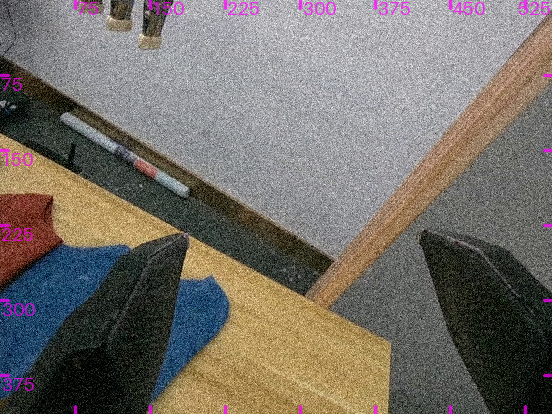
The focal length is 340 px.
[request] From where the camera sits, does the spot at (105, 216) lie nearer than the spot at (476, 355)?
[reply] No.
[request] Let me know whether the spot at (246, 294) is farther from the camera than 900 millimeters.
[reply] No.
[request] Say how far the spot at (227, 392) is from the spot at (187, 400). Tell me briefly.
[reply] Roughly 35 millimeters.
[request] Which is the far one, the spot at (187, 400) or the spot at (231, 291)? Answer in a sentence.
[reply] That's the spot at (231, 291).
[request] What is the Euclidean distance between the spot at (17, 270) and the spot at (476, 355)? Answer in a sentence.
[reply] It comes to 361 millimeters.
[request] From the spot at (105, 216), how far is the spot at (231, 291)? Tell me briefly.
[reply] 168 millimeters
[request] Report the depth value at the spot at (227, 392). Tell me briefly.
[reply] 292 millimeters or so.
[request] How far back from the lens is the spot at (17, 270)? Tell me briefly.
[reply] 302 millimeters.
